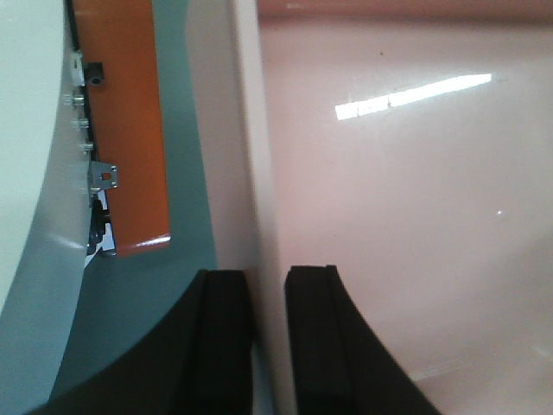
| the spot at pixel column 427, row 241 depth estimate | 215 mm. |
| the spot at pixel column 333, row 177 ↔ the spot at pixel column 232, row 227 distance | 85 mm. |
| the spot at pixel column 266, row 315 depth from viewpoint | 92 mm. |
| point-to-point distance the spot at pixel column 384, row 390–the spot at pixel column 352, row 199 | 148 mm. |
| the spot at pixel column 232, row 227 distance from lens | 136 mm. |
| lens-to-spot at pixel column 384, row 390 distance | 66 mm. |
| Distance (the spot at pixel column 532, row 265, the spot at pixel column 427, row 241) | 65 mm. |
